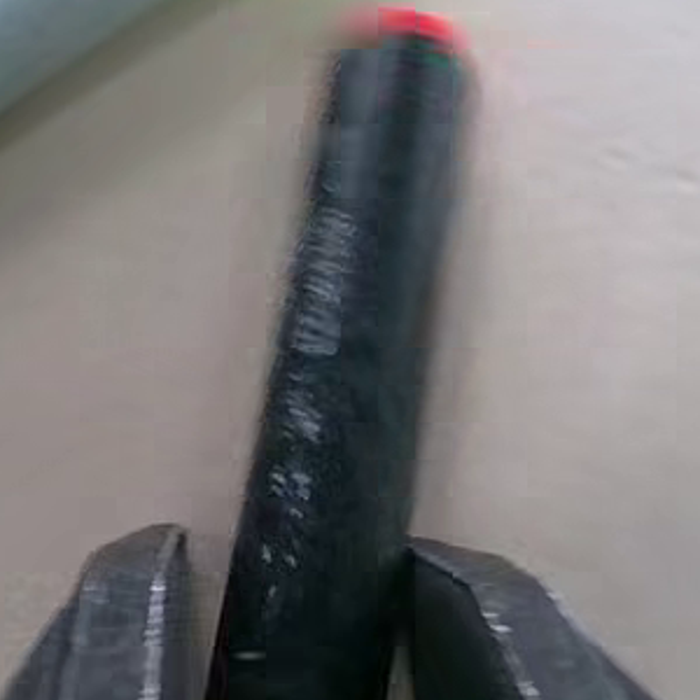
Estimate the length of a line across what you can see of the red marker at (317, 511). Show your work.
True size ≈ 1.7 cm
Edge pixels: (247, 500), (408, 526)
Size in pixels = √((408 − 247)² + (526 − 500)²) = 163 px
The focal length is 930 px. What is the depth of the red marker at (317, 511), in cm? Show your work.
Depth = focal length × true size / size in pixels = 930 × 1.7 / 163 = 9.7 cm
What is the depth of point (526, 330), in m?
0.11
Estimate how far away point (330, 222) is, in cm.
10.0
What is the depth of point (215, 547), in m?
0.11
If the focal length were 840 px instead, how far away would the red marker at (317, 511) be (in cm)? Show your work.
Depth = focal length × true size / size in pixels = 840 × 1.7 / 163 = 8.8 cm
